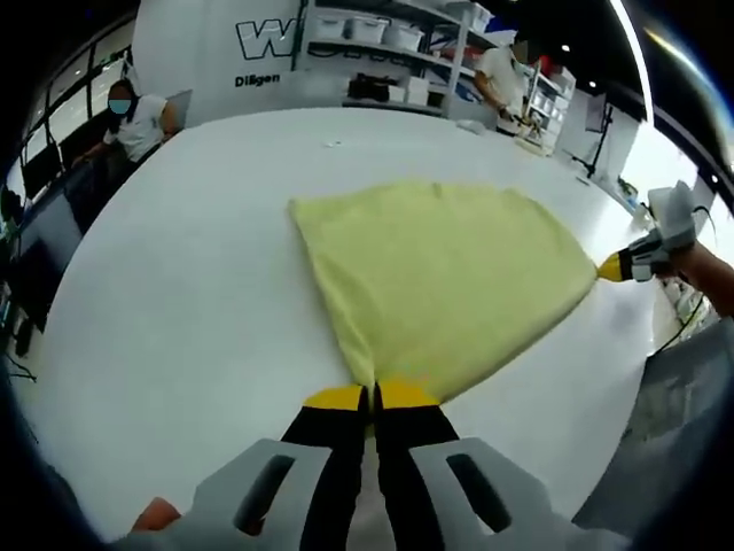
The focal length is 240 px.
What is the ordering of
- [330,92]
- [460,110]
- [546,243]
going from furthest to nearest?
[330,92] > [460,110] > [546,243]

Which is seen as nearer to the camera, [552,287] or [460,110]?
[552,287]

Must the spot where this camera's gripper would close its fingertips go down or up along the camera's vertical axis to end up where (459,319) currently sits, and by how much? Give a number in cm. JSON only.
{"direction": "up", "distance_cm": 2.0}

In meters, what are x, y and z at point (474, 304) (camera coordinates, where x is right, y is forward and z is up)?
(0.074, 0.166, -0.021)

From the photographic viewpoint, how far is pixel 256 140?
415 mm

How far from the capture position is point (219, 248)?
18.2 cm

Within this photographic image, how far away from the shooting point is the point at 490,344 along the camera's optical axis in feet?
0.48

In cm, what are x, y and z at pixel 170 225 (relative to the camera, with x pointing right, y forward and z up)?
(-22.4, 19.6, 5.5)

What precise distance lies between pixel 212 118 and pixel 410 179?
2489 millimetres

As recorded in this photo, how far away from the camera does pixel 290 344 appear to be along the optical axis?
0.13 meters

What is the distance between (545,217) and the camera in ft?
0.94

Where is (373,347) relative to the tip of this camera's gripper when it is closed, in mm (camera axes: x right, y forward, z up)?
(3, 13, 9)

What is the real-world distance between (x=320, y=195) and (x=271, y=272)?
0.409 ft

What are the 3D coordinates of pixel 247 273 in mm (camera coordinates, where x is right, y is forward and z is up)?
(-94, 167, 1)

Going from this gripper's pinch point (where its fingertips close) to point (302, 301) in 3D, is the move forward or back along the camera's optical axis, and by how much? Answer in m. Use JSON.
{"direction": "forward", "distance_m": 0.033}

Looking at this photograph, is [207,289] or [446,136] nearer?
[207,289]

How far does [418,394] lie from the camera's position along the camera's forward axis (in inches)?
3.67

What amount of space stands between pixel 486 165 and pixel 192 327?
0.58m

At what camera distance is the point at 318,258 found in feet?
0.59

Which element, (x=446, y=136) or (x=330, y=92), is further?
(x=330, y=92)

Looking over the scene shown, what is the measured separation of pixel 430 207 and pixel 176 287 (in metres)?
0.26

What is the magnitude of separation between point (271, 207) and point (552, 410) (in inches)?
12.07

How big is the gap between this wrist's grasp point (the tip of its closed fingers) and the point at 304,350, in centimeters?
3.9

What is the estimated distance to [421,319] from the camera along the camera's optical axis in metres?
0.15

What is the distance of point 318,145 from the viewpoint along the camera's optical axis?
398mm

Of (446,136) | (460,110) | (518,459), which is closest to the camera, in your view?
(518,459)

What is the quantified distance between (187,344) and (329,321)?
0.10m
